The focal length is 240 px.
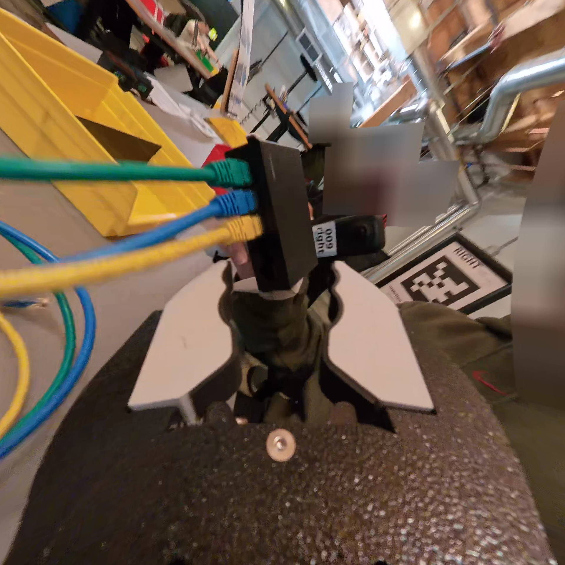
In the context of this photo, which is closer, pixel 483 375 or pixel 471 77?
pixel 483 375

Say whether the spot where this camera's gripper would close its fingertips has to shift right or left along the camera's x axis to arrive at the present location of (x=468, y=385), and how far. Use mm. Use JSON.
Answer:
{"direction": "right", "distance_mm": 51}

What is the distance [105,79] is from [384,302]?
0.63m

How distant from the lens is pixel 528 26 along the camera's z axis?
78.81 inches

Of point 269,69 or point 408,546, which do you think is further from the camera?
point 269,69

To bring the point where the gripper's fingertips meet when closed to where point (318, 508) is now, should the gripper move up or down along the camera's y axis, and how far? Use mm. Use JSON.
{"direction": "down", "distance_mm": 50}

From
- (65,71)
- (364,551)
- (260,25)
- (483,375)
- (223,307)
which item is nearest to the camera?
(364,551)

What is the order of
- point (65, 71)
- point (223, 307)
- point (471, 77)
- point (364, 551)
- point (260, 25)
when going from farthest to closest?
point (260, 25) → point (471, 77) → point (65, 71) → point (223, 307) → point (364, 551)

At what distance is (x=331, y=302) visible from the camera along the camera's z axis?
0.10 metres

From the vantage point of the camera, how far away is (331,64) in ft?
15.94

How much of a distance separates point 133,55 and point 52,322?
32.73 inches

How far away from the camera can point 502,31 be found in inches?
79.39

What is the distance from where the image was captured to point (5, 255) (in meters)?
0.23

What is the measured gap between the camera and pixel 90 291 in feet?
0.90

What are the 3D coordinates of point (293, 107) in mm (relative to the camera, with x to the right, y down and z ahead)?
(224, -3457, 4684)

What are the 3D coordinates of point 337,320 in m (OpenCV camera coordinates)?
(0.020, 0.014, 0.086)

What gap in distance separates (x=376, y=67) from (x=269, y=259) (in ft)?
19.02

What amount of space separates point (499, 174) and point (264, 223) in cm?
464.5

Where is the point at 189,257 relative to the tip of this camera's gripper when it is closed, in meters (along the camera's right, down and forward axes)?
(-0.181, -0.039, 0.319)

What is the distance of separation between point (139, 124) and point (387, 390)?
60.2cm

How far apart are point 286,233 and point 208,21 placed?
7.03 meters

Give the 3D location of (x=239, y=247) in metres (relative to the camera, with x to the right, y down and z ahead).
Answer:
(-0.042, -0.034, 0.229)

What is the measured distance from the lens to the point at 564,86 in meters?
2.40

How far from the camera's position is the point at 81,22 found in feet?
7.32

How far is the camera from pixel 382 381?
0.07m

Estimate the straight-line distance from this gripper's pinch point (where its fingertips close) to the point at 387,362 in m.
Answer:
0.09
